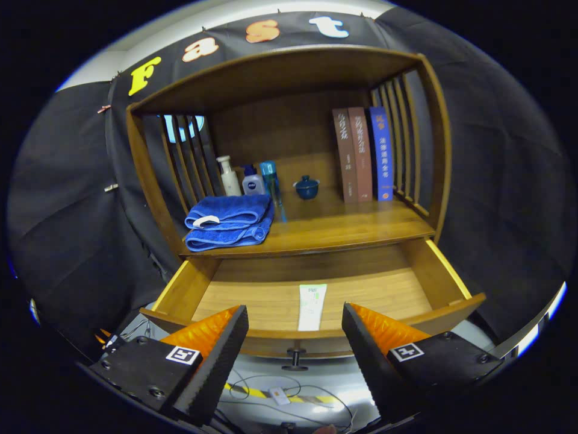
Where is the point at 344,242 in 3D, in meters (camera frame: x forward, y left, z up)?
(0.331, -0.096, -0.049)

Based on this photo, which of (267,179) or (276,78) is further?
(267,179)

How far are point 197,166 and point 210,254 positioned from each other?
0.290 m

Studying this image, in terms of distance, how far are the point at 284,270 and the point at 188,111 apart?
0.548m

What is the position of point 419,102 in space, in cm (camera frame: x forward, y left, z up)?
(57.9, -56.8, 59.7)

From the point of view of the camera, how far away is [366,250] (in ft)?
1.440

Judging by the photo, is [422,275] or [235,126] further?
[235,126]

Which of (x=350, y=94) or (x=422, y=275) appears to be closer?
(x=422, y=275)

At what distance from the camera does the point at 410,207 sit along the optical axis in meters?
0.396

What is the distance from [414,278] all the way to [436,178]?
0.227 m

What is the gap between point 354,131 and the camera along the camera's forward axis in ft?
1.278

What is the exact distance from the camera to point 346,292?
345mm

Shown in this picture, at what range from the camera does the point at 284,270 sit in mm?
435

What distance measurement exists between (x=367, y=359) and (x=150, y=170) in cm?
44.7

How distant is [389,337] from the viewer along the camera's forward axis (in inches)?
3.06

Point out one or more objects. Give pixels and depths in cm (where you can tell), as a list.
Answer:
- lidded blue cup (306, 187): 51.4 cm
- white pump bottle (229, 176): 50.8 cm
- folded blue towel (229, 220): 38.4 cm
- small blue-capped bottle (253, 181): 52.5 cm
- wooden drawer (447, 274): 22.3 cm
- small dark knob (295, 360)

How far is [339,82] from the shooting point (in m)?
0.388

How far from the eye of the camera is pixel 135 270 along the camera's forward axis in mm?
951
